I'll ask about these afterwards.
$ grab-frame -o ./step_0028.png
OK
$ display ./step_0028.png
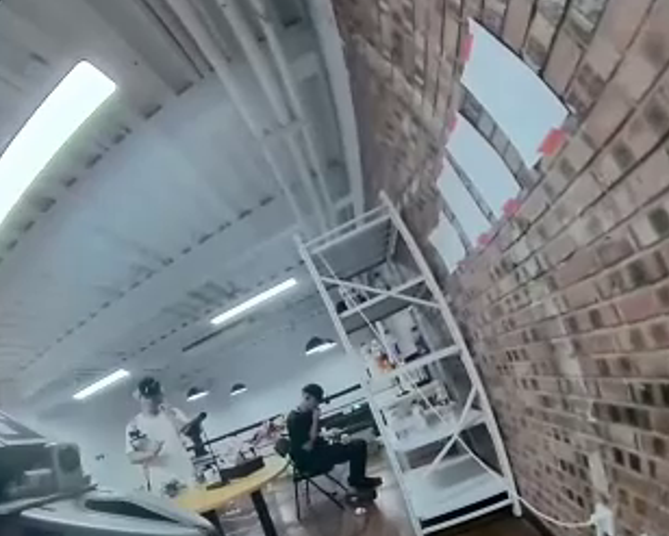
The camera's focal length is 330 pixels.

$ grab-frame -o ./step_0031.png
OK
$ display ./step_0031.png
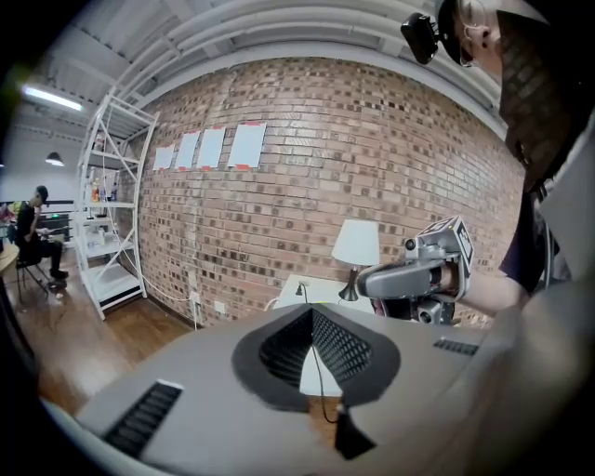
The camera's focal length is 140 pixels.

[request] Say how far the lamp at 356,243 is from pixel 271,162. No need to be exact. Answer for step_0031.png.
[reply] 0.6 m
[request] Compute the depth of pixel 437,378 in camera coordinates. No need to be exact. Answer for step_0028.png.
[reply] 2.8 m
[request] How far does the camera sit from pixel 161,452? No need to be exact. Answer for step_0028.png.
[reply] 1.7 m
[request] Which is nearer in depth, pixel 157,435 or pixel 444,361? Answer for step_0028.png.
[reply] Pixel 157,435
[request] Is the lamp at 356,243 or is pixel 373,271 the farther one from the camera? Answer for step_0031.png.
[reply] The lamp at 356,243
